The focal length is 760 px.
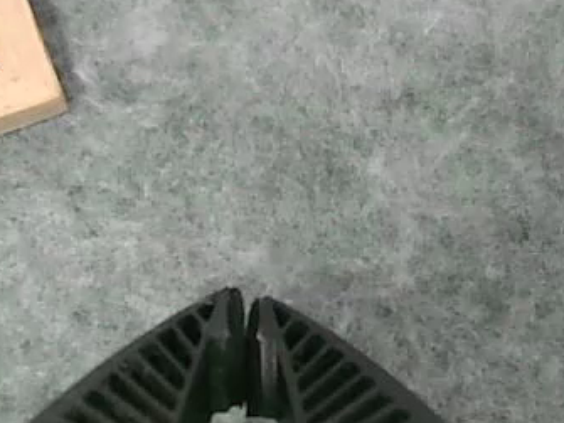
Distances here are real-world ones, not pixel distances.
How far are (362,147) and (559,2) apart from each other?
0.062 m

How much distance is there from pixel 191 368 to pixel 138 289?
44mm

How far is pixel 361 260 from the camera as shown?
0.160 m

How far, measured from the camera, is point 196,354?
0.116m

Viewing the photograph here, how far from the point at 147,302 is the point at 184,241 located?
0.014 metres

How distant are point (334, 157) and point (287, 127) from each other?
0.040 feet

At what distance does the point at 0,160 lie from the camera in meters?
0.156

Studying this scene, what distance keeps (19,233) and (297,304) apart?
57 millimetres

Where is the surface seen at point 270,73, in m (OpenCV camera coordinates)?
(-0.003, -0.030, 0.166)

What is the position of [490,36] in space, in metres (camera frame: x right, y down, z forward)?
(0.049, -0.041, 0.175)

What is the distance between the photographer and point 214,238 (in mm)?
157

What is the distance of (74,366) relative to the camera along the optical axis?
0.487ft

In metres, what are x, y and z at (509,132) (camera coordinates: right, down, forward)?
(0.052, -0.018, 0.170)

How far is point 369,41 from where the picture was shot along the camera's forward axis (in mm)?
171

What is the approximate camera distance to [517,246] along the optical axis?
0.165 meters

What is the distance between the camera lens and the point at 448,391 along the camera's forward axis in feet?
0.514

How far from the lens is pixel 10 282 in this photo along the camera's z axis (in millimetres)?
150

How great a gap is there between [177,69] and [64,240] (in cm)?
4.3
